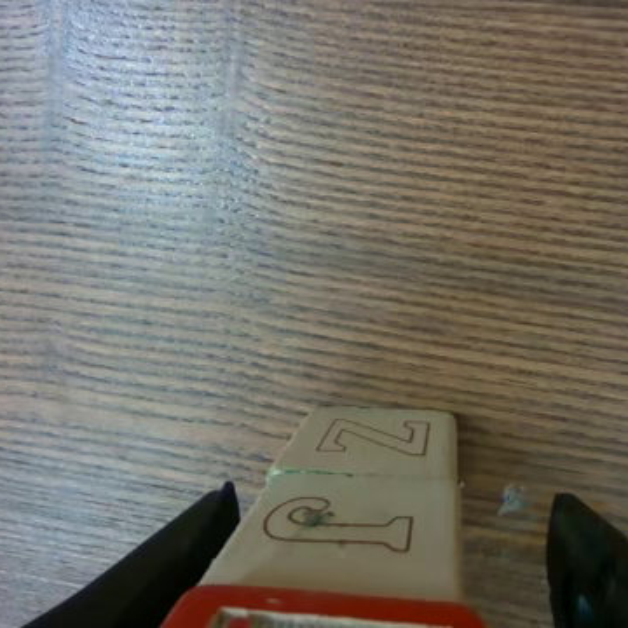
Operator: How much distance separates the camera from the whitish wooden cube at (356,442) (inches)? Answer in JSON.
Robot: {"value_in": 4}
